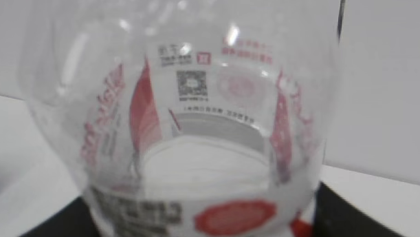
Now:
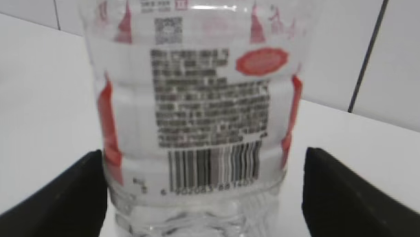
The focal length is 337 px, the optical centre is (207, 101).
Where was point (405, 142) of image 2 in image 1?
[370, 186]
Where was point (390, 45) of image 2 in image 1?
[346, 111]
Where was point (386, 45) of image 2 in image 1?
[343, 111]
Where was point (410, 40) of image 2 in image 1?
[359, 107]
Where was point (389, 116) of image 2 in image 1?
[356, 165]
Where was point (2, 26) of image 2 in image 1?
[22, 111]
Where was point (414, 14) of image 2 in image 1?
[359, 89]
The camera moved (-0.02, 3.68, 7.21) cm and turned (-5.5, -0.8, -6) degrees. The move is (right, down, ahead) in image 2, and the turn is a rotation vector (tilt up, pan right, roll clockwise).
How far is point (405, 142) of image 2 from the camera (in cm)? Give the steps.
Same point in image 1: (370, 186)
Lens distortion: small
Corrected for the turn = (370, 186) rotated by (5.5, 0.8, 6) degrees = (364, 169)
Parallax in x = 364 − 405 = -41 px
Pixels from centre = 364 − 207 = 157 px
Depth = (focal length × move right − pixels from centre × move ahead) ÷ parallax = (337 × (-0.02) − 157 × 7.21) ÷ (-41) = (-6.74 − 1131.97) ÷ (-41) = -1138.71 ÷ (-41) = 27.8 cm
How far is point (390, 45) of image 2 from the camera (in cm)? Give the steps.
Same point in image 1: (346, 111)
Lens distortion: small
Corrected for the turn = (346, 111) rotated by (5.5, 0.8, 6) degrees = (351, 93)
Parallax in y = 93 − 45 = 48 px
Pixels from centre = 93 − 101 = -8 px
Depth = (focal length × move down − pixels from centre × move ahead) ÷ parallax = (337 × 3.68 − (-8) × 7.21) ÷ 48 = (1240.16 − (-57.68)) ÷ 48 = 1297.84 ÷ 48 = 27.0 cm
